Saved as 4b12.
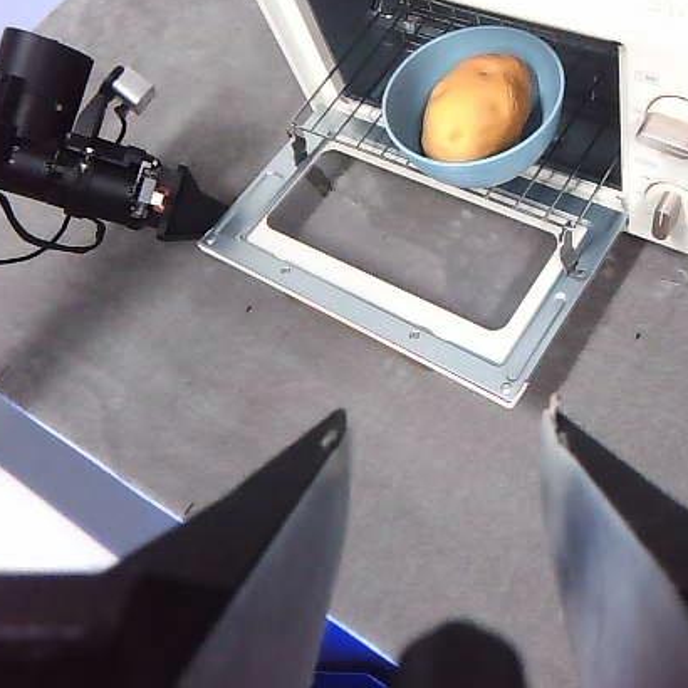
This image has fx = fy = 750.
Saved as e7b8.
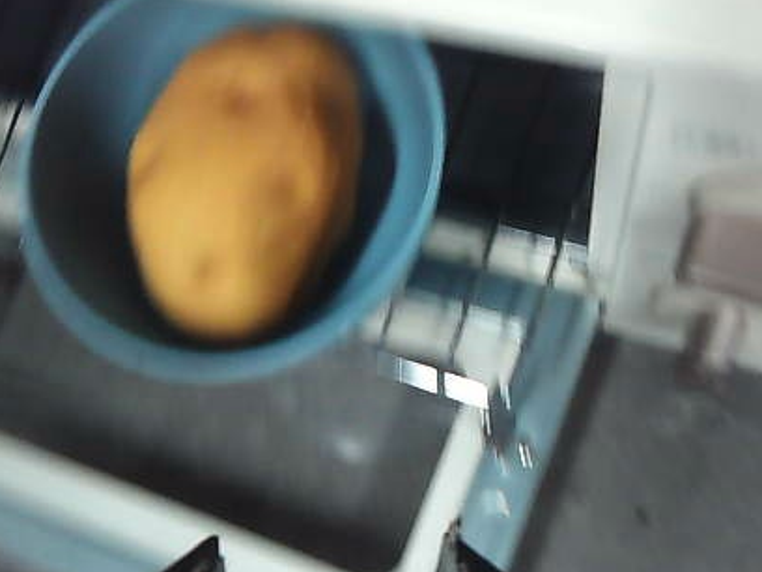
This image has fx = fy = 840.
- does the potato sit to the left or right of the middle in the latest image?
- left
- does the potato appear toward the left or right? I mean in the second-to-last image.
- right
